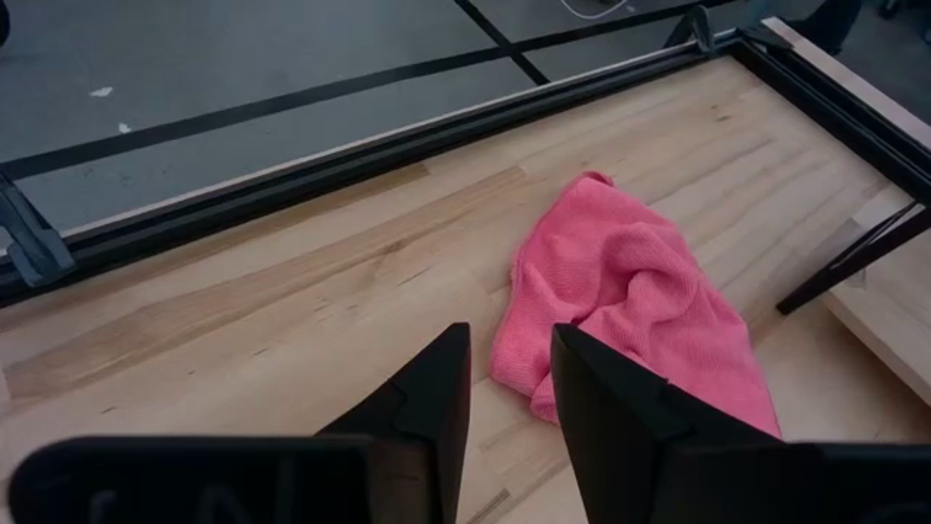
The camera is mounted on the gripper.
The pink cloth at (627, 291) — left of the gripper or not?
no
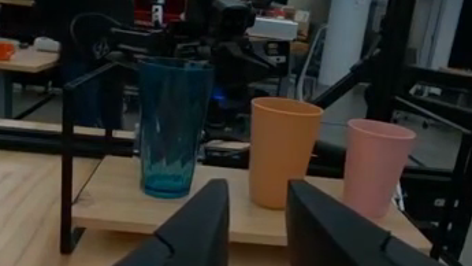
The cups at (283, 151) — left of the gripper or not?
no
